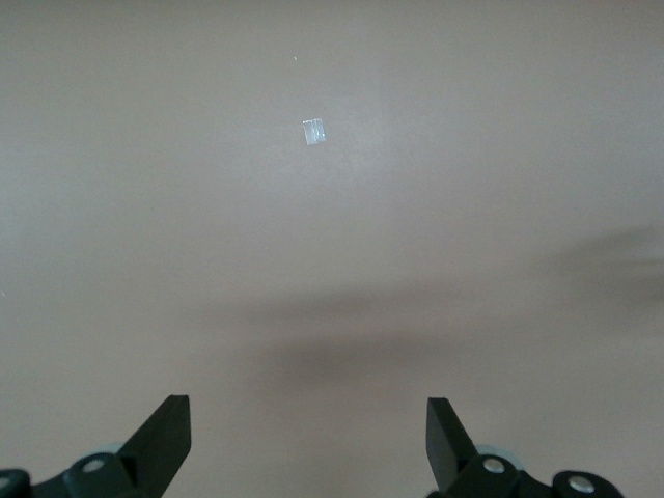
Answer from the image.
(1) Is it more than 120 cm from the camera to the spot at (393, 26)?
A: Yes
B: No
Solution: B: No
(2) Is it more than 100 cm from the camera to the spot at (119, 247)?
A: Yes
B: No
Solution: B: No
(3) Is it more than 80 cm from the camera to the spot at (375, 285)?
A: No
B: Yes
Solution: A: No
